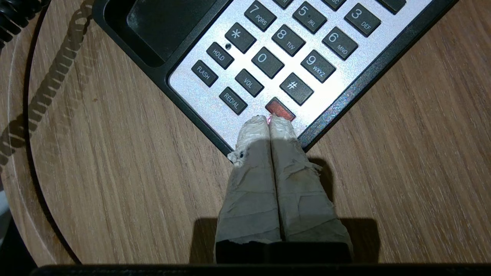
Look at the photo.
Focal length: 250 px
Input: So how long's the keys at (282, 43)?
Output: Probably 1.5 centimeters.
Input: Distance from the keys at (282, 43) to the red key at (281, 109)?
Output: My estimate is 3.3 centimeters.
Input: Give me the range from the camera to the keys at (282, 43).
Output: Roughly 12.5 centimeters from the viewpoint.
